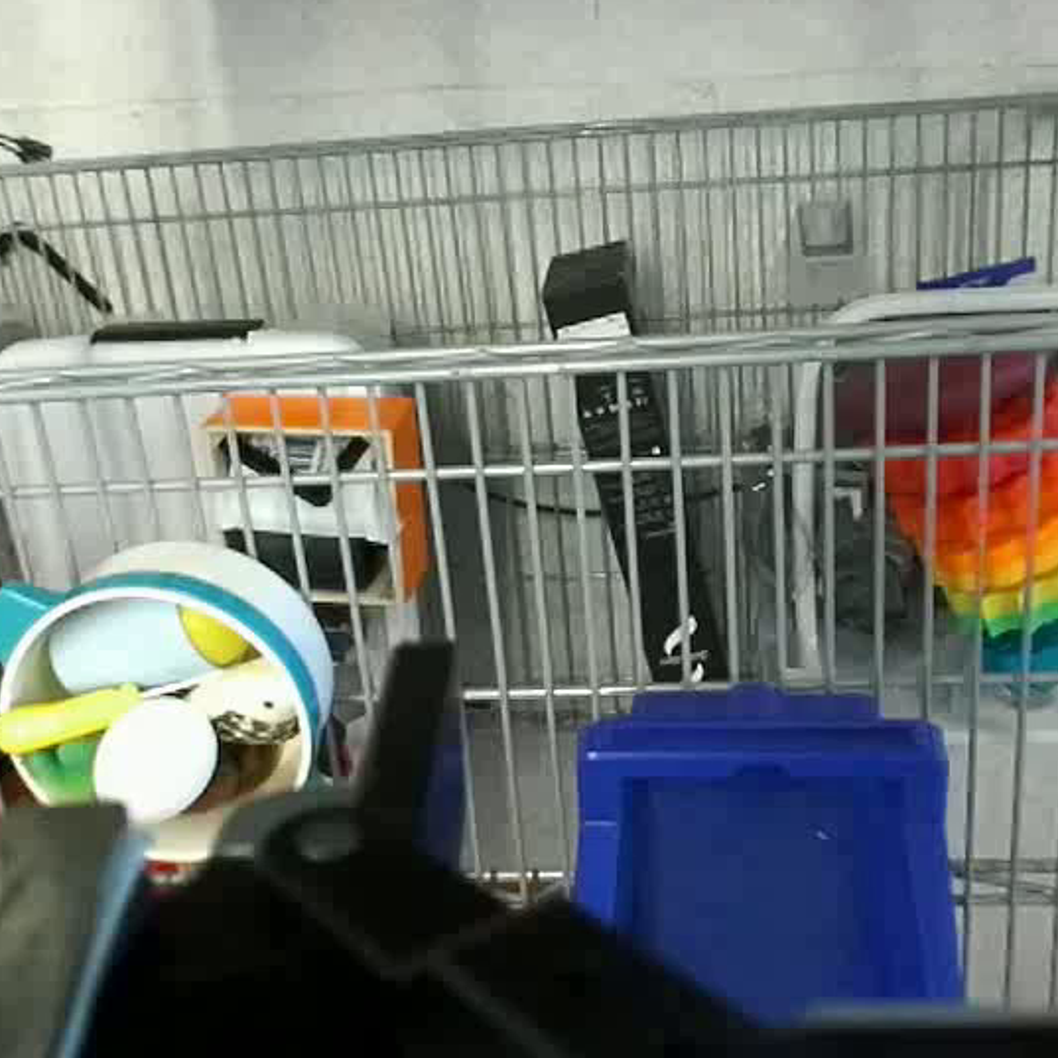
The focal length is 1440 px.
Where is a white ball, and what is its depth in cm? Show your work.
Position in the image: (158, 743)
Endpoints: (116, 721), (194, 799)
Span in the image = √((194 - 116)² + (799 - 721)²) = 110 px
True span ≈ 4.2 cm
Distance = focal length × true span / span in the image = 1440 × 4.2 / 110 = 55.0 cm
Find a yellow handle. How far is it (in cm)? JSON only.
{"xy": [44, 724], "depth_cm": 56.3}
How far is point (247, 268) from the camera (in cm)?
127.5
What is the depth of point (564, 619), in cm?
133.6
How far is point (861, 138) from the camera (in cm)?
115.4
